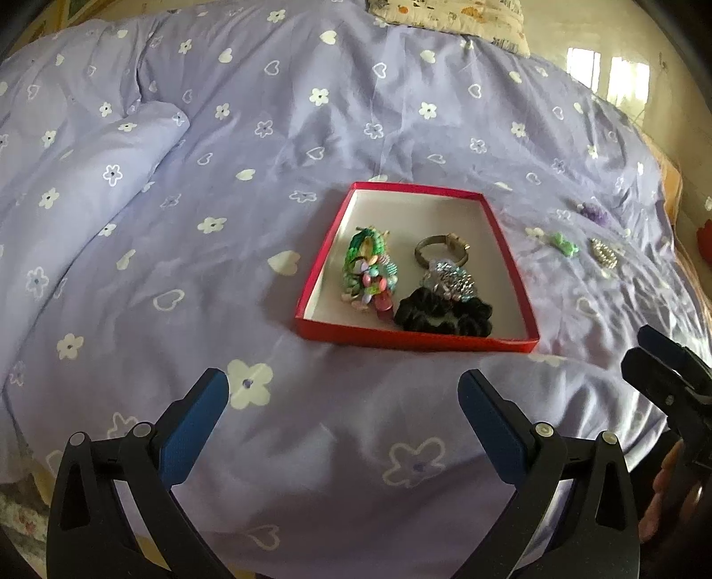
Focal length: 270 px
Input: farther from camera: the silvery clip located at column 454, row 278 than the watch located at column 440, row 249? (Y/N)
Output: N.
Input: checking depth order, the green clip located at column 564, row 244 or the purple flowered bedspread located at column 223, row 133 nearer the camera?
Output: The green clip.
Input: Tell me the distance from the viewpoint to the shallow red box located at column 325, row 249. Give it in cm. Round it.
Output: 30 cm.
